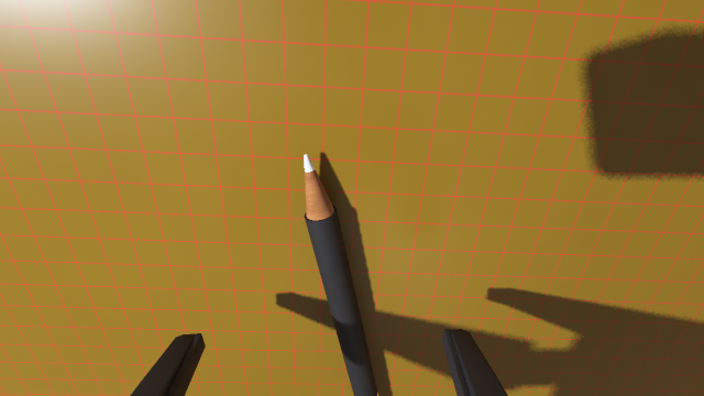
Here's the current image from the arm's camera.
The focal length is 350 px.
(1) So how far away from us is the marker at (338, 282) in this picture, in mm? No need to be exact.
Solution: Roughly 123 millimeters from the viewpoint.
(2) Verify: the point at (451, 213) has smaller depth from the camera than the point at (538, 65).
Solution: no
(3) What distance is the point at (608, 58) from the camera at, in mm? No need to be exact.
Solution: It's roughly 101 millimeters from the lens.
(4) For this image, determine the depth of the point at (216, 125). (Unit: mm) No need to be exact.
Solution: I'd estimate 108 millimeters.
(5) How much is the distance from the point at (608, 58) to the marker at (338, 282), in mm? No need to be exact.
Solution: That's roughly 108 millimeters.
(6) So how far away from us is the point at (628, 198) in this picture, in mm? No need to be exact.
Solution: About 122 millimeters.
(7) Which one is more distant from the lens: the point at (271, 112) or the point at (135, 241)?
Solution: The more distant is the point at (135, 241).
